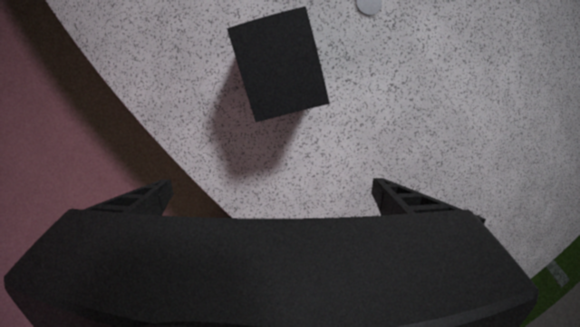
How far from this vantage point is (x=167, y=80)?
218 millimetres

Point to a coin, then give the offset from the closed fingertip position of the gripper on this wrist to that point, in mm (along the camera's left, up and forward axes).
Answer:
(369,6), offset (-75, 139, 49)

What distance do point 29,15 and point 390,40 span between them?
2.807 feet

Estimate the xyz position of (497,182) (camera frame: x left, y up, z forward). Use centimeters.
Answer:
(-25.0, -2.2, 26.2)

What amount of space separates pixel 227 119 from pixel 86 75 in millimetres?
602

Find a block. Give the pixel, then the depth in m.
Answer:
[279, 64], 0.147 m

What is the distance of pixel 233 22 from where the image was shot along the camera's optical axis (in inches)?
7.83

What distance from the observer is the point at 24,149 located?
0.320m

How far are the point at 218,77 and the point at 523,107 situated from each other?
1.050 feet

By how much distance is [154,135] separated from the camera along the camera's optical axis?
24.1cm

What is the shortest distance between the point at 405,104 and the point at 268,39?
14.5 centimetres

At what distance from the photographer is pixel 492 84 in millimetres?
214

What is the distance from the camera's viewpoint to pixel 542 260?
337 millimetres

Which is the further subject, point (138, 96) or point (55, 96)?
point (55, 96)

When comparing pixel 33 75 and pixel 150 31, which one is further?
pixel 33 75

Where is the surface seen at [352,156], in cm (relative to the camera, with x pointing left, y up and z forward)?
(-5.8, 0.6, 25.0)

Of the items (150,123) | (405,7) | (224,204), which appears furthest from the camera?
(224,204)

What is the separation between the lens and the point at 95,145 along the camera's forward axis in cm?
48.6

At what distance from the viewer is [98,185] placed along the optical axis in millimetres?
444
